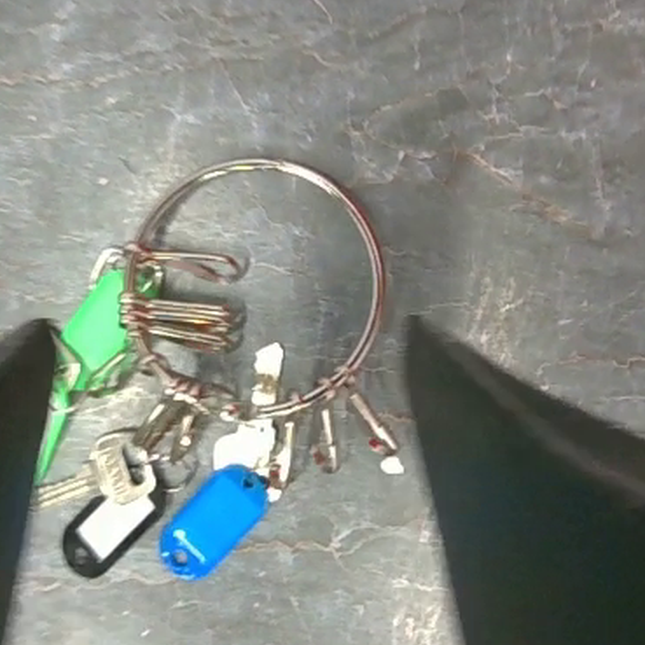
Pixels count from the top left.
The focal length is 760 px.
(1) Setting something down next to the blue tag seen at (214, 520) but not between the blue tag seen at (214, 520) and the green key seen at (97, 360), which side of the blue tag seen at (214, 520) should it go, left or right?
Solution: Right.
(2) Which half of the photo, left or right, would you crop off to keep the blue tag seen at (214, 520)?
Solution: Right.
(3) If the green key seen at (97, 360) were nudged away from the picture's centre line, which way would it travel, right or left?
Solution: Left.
